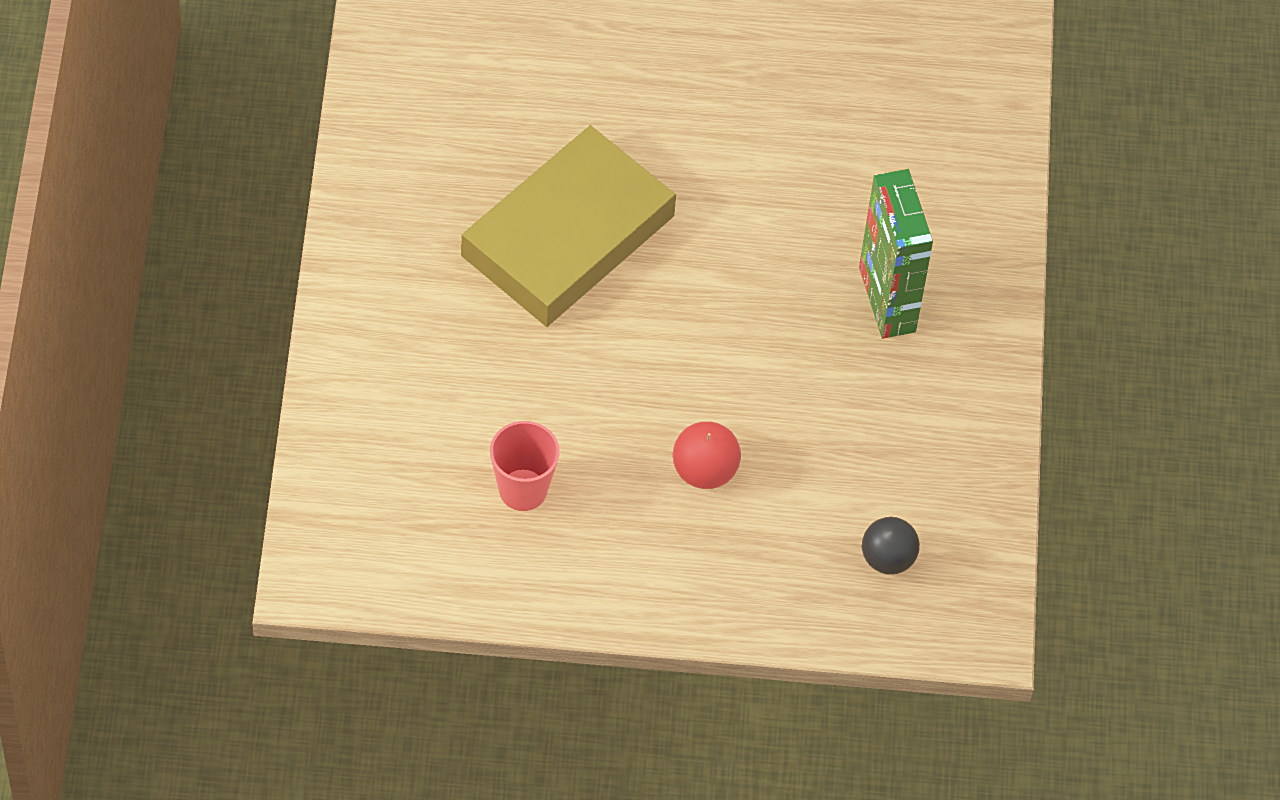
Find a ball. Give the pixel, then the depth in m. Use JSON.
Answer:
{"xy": [890, 545], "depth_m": 4.164}

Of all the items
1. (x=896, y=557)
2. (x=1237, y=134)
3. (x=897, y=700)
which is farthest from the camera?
(x=1237, y=134)

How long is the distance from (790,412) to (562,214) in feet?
1.02

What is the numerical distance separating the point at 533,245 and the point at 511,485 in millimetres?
290

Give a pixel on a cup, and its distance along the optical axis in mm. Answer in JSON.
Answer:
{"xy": [524, 463], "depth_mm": 4238}

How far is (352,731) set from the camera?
4.81m

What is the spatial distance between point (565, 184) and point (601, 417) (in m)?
0.26

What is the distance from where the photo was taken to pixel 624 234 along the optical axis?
434.6 centimetres

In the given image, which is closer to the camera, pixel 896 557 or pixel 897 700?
pixel 896 557

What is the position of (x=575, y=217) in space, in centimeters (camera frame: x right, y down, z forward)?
(-6.5, -18.5, 435.3)

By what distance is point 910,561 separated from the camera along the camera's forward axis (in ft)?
13.70

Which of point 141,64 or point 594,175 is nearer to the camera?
point 594,175

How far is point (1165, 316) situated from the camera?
16.839 ft

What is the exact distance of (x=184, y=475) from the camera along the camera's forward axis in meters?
4.96

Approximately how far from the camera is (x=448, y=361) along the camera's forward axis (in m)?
4.31

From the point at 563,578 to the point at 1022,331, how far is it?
55.0 centimetres

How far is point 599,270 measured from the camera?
434.5 centimetres

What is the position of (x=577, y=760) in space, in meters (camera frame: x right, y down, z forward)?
(-0.070, 0.404, 4.802)

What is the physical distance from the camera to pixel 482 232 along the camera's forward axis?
4.34 m
